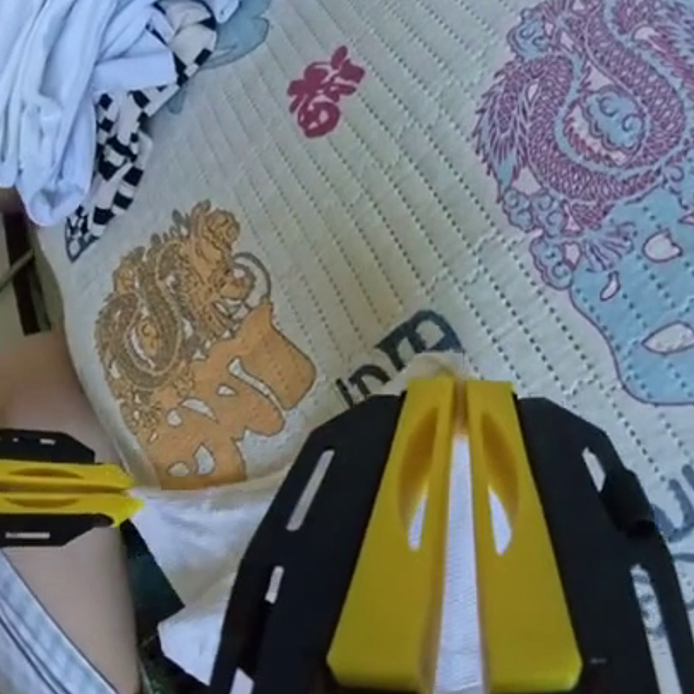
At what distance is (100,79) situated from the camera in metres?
0.264

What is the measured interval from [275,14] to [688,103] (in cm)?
23.6

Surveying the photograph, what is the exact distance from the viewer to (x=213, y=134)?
28.6 cm

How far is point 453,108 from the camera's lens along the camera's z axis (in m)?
0.197

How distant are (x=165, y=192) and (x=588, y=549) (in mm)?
324

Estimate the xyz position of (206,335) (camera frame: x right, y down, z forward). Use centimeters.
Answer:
(-8.3, -0.8, 28.5)

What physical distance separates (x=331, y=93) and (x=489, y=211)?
4.38 inches

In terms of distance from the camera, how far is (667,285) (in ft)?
0.488

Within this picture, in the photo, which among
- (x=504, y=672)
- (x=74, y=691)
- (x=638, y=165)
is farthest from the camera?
(x=74, y=691)

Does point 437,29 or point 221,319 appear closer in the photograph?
point 437,29

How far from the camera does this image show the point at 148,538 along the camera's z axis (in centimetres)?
32.6

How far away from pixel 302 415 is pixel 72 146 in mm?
230

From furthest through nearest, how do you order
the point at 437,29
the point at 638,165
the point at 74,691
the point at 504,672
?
the point at 74,691 > the point at 437,29 > the point at 638,165 > the point at 504,672

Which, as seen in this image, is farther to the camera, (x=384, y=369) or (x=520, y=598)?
(x=384, y=369)

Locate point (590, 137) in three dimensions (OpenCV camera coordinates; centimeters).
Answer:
(9.1, -8.5, 16.4)

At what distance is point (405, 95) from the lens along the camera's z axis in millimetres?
210

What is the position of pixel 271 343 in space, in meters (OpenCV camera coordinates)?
(-0.040, -0.002, 0.256)

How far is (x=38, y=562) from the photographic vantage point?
13.69 inches

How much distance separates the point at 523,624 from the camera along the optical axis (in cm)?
5.7

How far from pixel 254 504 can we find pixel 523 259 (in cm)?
19.1

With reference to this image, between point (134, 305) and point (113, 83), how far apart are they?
0.473 ft

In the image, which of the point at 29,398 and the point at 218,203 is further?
the point at 29,398

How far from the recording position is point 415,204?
0.682ft
